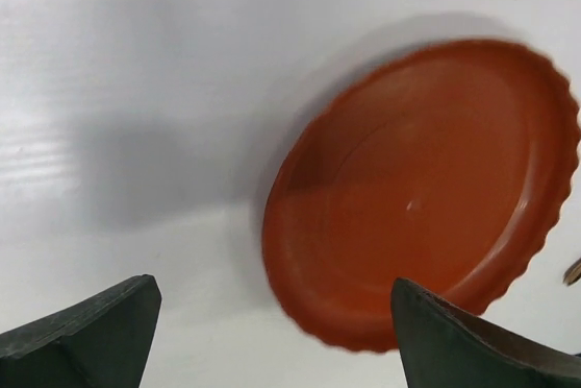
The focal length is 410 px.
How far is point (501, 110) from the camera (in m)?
0.202
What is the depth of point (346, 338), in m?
0.243
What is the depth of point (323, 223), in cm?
20.8
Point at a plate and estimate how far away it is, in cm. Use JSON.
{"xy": [428, 177], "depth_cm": 21.3}
